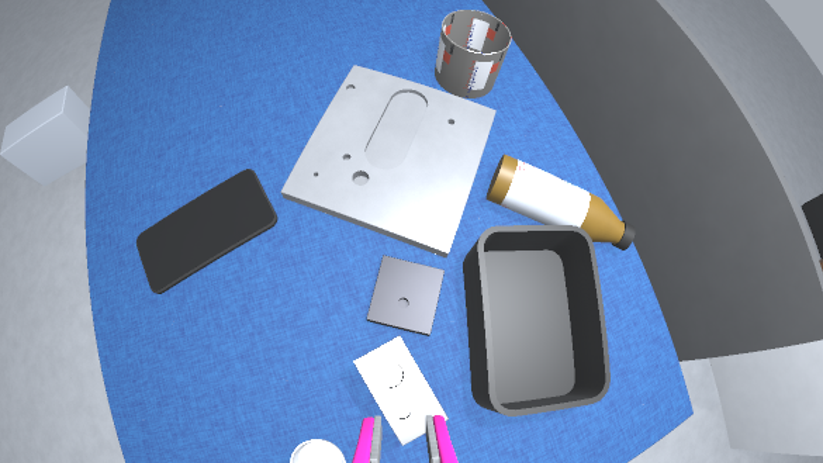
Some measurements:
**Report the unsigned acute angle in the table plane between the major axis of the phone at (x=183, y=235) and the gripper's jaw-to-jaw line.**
30°.

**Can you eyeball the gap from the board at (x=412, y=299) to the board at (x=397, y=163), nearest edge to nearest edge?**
16 mm.

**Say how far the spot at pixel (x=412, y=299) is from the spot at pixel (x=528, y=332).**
120 mm.

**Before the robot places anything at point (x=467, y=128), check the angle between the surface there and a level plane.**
0°.

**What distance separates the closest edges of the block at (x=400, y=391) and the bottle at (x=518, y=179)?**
164 mm.

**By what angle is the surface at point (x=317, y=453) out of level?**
0°.

